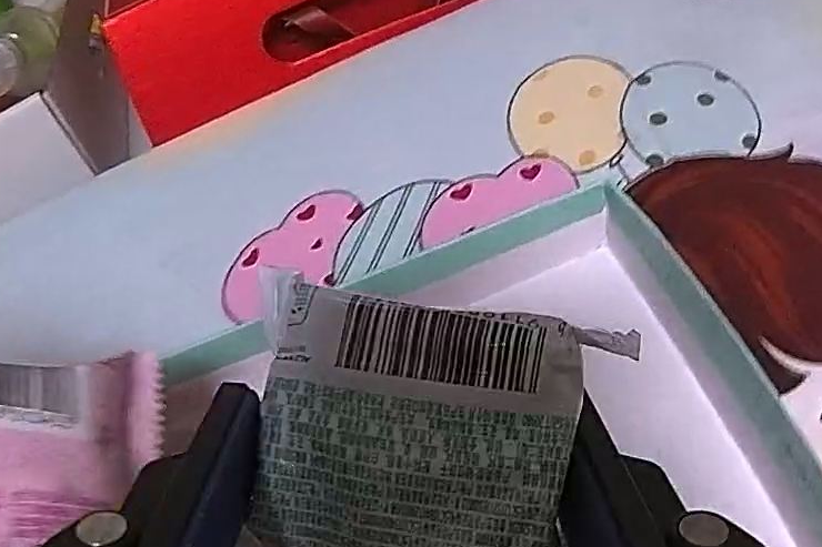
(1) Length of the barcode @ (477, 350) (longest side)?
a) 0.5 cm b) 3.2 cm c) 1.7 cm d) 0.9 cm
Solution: b)
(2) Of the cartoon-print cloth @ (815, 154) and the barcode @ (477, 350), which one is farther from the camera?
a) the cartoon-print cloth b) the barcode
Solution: a)
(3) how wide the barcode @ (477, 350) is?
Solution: 1.1 cm
